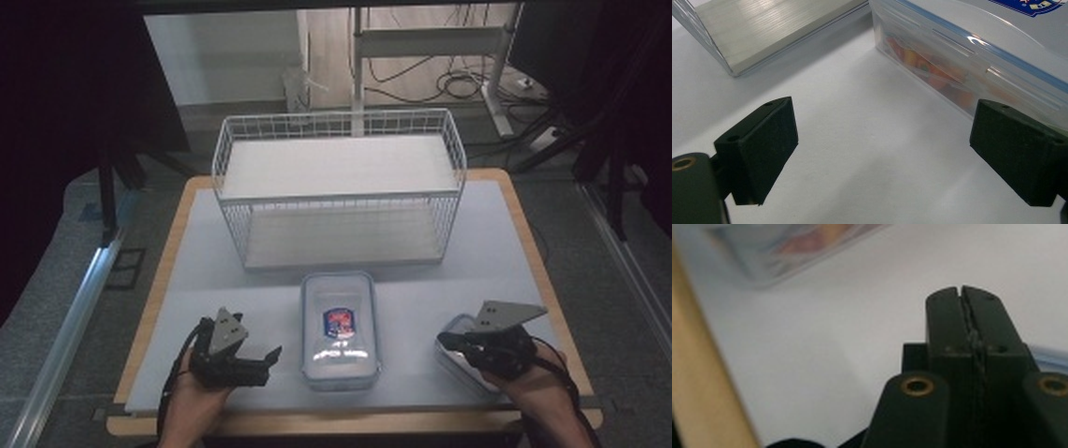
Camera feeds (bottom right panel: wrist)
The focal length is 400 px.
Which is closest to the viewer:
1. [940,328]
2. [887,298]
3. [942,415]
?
[942,415]

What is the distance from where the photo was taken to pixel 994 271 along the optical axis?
0.208 meters

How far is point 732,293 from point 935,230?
0.378 ft

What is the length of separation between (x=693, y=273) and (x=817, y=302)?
0.071 meters

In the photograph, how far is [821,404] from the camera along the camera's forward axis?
0.617ft

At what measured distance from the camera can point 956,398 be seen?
0.078 meters

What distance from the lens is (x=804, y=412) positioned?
0.188 m

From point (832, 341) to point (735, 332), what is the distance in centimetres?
4.8

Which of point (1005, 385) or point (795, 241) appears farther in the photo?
point (795, 241)

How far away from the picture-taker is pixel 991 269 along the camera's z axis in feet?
0.685

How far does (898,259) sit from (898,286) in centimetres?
1.7

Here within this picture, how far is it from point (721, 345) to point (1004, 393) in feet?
0.536

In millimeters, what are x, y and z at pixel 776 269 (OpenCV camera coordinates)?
(-46, -34, 207)

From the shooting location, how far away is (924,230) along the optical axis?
225mm

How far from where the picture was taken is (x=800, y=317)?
0.685 feet

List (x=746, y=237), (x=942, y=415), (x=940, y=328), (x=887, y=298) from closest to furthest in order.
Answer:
(x=942, y=415)
(x=940, y=328)
(x=746, y=237)
(x=887, y=298)

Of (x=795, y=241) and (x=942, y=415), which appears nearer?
(x=942, y=415)

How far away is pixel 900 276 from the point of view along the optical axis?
213mm

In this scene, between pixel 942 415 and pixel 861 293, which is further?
pixel 861 293

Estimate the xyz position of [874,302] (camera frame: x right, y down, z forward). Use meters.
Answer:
(0.003, -0.017, 0.208)

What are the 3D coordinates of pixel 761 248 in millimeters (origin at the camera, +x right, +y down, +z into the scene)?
(-49, -40, 189)

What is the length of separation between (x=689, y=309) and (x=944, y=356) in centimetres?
18.7

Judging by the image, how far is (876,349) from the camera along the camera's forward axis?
0.644ft
